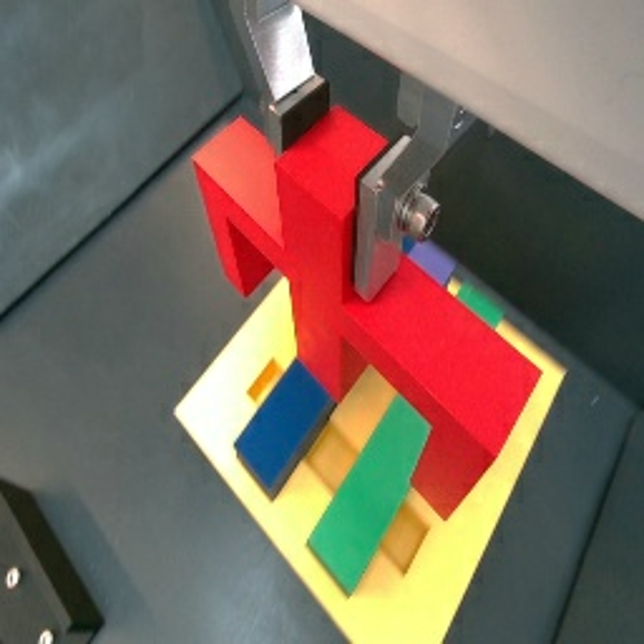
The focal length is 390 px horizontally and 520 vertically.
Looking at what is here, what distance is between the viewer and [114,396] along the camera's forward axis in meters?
0.381

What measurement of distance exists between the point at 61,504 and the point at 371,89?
1.370 ft

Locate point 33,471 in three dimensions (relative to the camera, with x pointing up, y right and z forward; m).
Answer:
(-0.103, -0.257, 0.355)

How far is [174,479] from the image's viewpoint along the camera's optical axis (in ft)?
1.152

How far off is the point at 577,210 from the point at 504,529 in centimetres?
20.6

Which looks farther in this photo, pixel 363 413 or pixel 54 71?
pixel 54 71

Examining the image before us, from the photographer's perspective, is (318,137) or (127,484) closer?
(318,137)

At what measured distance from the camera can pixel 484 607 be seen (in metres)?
0.311

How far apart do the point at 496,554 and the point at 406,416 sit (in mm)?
134

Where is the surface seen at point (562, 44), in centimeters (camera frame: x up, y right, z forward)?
(3.0, 3.6, 5.7)

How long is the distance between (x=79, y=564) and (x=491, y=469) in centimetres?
34.0

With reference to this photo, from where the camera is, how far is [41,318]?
41.6 cm

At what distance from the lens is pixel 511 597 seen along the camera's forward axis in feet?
1.028

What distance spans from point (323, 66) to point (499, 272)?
253 mm

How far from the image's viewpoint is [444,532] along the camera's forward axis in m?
0.280

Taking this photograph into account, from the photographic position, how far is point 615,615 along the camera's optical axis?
281 millimetres

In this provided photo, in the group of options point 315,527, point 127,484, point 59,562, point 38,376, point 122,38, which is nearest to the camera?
point 315,527

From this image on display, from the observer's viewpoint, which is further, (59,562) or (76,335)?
(76,335)

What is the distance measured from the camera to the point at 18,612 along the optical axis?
30.9cm

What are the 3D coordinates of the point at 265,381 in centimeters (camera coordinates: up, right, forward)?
(-3.8, -4.3, 33.8)

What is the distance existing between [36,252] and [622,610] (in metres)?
0.585

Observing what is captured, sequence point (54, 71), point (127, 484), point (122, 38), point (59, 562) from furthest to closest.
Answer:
point (122, 38), point (54, 71), point (127, 484), point (59, 562)

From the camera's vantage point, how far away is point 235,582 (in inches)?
12.60
